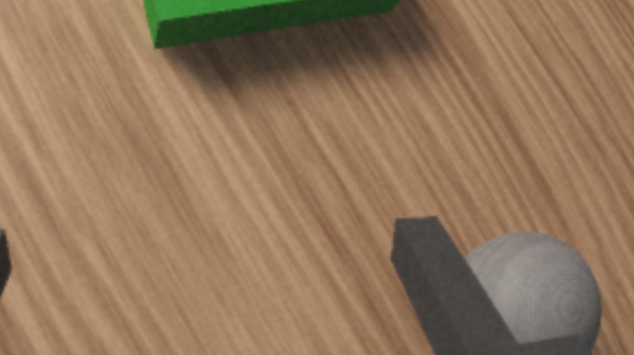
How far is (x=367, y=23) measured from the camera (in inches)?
12.12

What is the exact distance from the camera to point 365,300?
275 mm

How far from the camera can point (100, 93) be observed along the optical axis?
0.262m

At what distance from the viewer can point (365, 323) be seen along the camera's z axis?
10.74 inches

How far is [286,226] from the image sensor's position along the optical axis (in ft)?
0.893

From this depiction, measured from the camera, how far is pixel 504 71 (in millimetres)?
325

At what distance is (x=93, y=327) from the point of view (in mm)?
240

